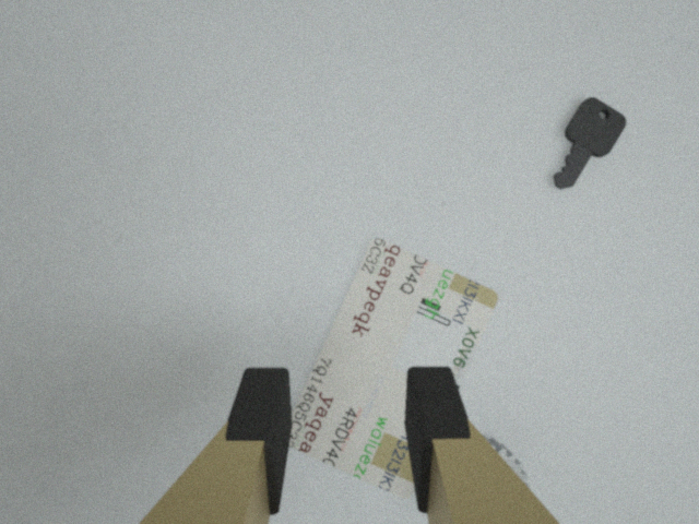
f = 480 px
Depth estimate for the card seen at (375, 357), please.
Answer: 7.2 in
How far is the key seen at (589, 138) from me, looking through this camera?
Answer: 7.3 in
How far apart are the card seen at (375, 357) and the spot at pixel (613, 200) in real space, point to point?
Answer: 4.4 in
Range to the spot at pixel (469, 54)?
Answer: 7.5 in
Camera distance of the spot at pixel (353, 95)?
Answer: 7.4 in
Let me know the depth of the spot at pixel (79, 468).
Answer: 7.1 in
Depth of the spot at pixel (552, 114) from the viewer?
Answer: 7.5 in
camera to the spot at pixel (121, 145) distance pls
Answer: 7.3 in
